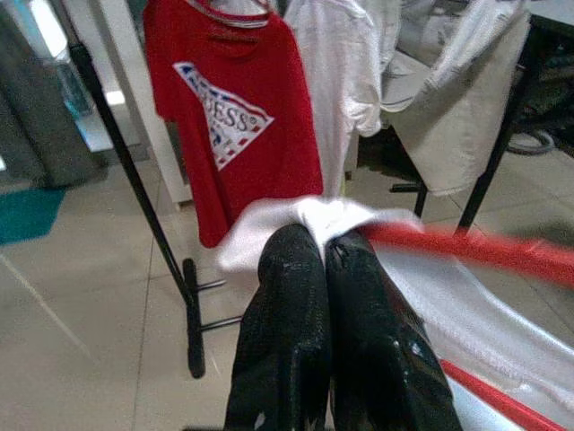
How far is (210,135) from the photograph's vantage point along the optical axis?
685 mm

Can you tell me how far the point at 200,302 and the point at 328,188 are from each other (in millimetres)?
566

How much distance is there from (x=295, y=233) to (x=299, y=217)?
1.2 cm

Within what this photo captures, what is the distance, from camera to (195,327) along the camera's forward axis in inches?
37.51

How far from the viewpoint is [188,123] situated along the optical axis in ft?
2.31

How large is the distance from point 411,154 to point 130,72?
78.5 centimetres

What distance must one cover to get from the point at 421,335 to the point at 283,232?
3.6cm

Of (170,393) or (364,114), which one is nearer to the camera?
(364,114)

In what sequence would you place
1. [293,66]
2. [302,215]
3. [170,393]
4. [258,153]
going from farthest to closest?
[170,393] → [258,153] → [293,66] → [302,215]

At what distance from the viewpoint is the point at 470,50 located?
589 millimetres

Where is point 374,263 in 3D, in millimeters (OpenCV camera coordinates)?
(17, 10, 74)

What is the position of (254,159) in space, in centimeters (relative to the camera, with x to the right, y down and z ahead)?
(-6.8, -10.6, 68.1)

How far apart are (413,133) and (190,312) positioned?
715mm

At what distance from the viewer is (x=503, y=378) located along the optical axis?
12.1 cm

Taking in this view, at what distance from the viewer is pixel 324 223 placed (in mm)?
91

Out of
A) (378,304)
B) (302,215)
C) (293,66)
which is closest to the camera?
(378,304)

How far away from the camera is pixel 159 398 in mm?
859

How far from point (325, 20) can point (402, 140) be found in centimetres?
35.4

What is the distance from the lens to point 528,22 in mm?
600

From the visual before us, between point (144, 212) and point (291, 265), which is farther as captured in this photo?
point (144, 212)

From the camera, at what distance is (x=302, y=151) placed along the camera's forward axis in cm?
60.1

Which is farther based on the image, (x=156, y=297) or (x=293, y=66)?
(x=156, y=297)

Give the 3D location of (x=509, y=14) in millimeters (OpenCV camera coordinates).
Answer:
(346, -319, 576)
